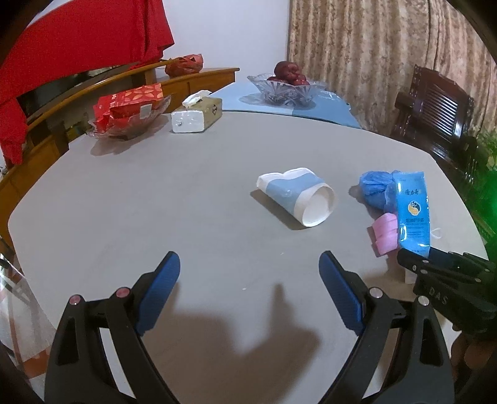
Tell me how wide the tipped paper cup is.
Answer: 82 millimeters or so.
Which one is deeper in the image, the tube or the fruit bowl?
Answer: The fruit bowl is the more distant one.
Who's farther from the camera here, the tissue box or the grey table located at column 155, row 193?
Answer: That would be the tissue box.
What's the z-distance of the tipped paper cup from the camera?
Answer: 187 millimeters, roughly.
